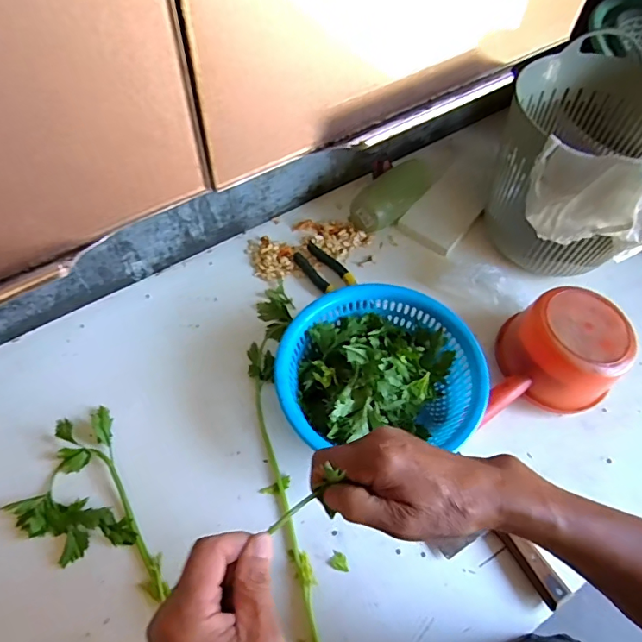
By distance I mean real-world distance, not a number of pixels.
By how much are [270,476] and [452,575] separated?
0.824 feet

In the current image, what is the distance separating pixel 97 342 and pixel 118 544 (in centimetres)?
29.0

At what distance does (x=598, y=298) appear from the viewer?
677mm

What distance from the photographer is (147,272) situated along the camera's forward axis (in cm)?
76.6

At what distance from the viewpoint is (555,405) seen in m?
0.66

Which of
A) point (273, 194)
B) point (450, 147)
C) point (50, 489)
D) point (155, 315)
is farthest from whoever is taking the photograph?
point (450, 147)

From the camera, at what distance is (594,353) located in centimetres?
62.5

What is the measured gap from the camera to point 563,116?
2.728 feet

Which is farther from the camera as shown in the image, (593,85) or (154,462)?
(593,85)

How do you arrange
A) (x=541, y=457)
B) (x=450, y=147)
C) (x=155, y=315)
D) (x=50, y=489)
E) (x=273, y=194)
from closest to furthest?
(x=50, y=489)
(x=541, y=457)
(x=155, y=315)
(x=273, y=194)
(x=450, y=147)

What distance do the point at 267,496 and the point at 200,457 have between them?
0.332 feet

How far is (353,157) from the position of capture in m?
0.88

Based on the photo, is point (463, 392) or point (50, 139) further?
point (50, 139)

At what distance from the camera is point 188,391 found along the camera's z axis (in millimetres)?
672

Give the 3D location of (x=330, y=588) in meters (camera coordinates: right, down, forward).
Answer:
(0.011, 0.310, 0.539)

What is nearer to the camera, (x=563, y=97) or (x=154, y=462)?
(x=154, y=462)

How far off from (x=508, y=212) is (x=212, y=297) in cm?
47.3

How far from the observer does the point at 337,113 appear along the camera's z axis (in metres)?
0.32

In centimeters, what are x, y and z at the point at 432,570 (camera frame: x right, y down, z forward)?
(13.3, 29.9, 55.9)

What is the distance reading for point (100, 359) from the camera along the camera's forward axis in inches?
27.24

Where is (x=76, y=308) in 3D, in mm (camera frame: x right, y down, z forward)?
(-358, -16, 725)

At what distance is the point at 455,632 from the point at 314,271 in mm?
526

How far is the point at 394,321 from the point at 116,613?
0.50m
